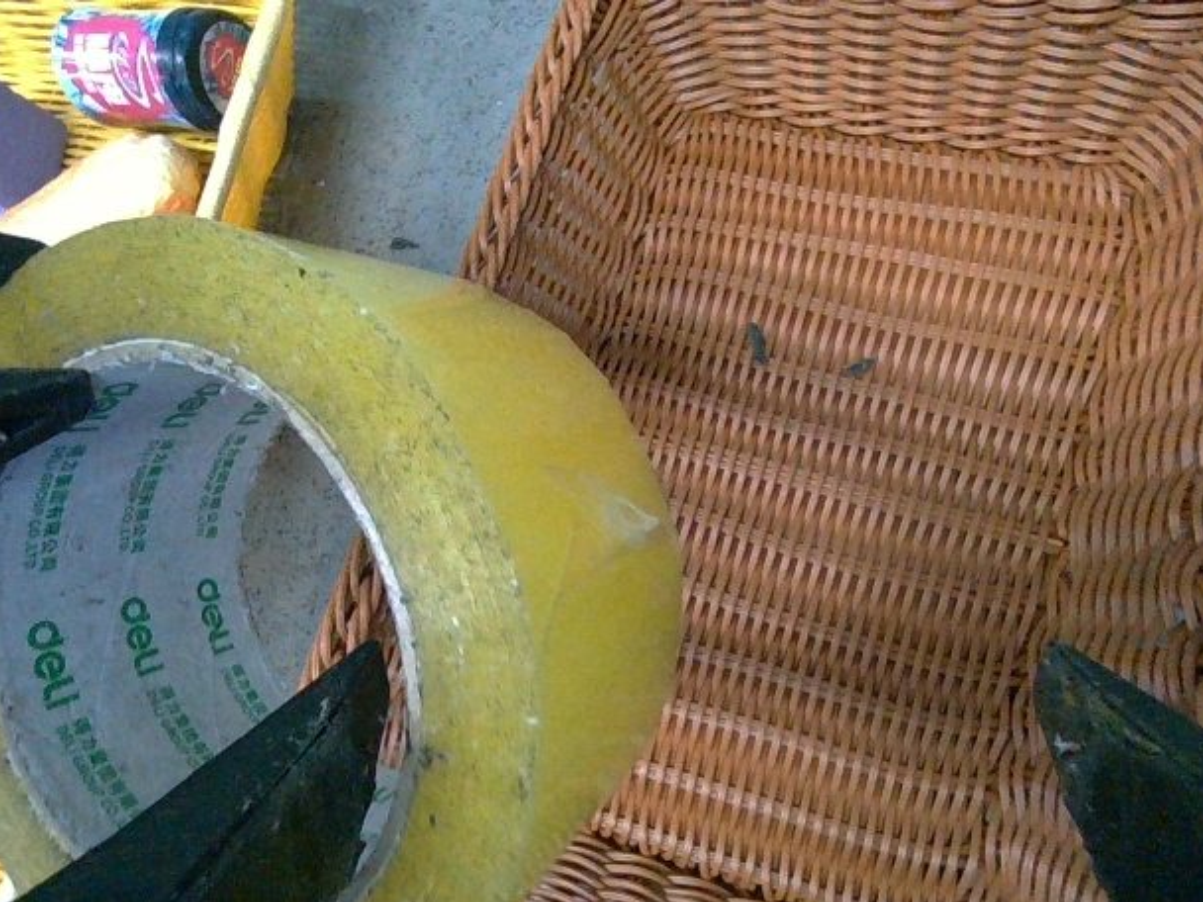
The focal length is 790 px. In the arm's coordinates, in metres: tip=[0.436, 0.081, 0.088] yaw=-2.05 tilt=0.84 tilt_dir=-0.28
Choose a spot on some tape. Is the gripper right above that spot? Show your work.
Tape: pixel (493, 515)
Spot straight below the gripper: (761, 701)
Error right in the image ≈ -0.017 m
Error up in the image ≈ 0.013 m
Image right, in the arm's axes = (cos(yaw), sin(yaw)) = (cos(-2.05), sin(-2.05)) = (-0.461, -0.887)
Image up, in the arm's axes = (-sin(yaw), cos(yaw)) = (0.887, -0.461)
Move = error right × image right + error up × image up = -0.017 × (-0.461, -0.887) + 0.013 × (0.887, -0.461) = (0.019, 0.009) m
Goal = tip + move = (0.436, 0.081) + (0.019, 0.009) = (0.455, 0.090) m
Distance to move = √(0.019² + 0.009²) = 0.021 m
Lined up (within 0.02 m)? 0.021 ≥ 0.02, so no
